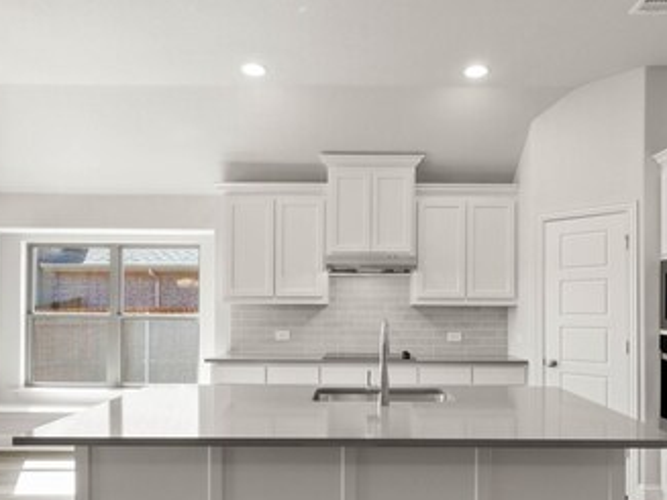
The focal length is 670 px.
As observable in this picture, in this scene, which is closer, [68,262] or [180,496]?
[180,496]

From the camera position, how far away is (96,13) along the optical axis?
3.70 metres

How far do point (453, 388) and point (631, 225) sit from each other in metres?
1.93

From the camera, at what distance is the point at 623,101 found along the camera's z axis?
4.52 m

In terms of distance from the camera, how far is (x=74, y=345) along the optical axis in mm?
6648

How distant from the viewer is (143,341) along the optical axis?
21.6 ft

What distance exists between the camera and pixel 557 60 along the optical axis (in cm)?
430

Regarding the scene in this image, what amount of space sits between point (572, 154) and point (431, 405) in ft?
9.28

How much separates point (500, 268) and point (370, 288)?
3.84ft

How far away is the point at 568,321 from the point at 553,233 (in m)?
0.67

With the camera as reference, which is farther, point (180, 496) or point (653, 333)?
point (653, 333)

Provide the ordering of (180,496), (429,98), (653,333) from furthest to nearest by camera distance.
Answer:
(429,98)
(653,333)
(180,496)

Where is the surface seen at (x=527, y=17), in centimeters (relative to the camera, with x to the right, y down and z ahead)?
(106, -125, 368)

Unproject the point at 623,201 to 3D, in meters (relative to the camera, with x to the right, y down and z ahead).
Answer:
(1.96, -0.32, 4.45)

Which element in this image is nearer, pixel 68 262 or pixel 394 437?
pixel 394 437

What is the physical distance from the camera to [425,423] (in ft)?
7.70

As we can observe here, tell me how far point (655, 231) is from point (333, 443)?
3134mm

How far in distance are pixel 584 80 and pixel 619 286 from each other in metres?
1.45

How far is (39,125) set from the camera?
547 cm

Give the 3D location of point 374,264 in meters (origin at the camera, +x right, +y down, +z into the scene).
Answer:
(0.35, 0.13, 5.62)

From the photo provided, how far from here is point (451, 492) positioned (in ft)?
8.03

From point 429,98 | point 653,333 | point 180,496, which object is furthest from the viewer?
point 429,98

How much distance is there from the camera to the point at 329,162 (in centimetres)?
566
